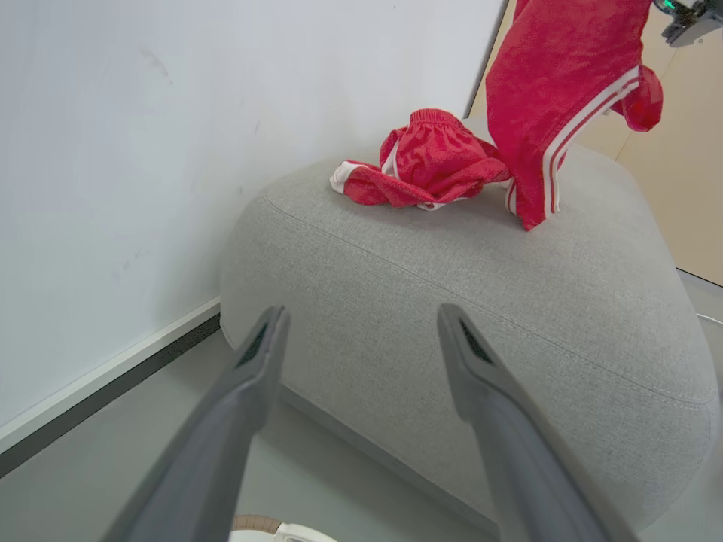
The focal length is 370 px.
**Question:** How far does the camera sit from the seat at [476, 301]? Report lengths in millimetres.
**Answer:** 346 mm from the camera.

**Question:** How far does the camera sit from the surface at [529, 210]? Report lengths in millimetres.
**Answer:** 413 mm from the camera.

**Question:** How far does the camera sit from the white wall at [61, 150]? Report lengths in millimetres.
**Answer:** 335 mm from the camera.

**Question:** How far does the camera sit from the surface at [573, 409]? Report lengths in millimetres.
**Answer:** 312 mm from the camera.

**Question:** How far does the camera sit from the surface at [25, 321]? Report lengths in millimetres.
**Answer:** 364 mm from the camera.

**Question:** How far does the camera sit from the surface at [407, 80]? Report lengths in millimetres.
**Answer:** 915 mm from the camera.

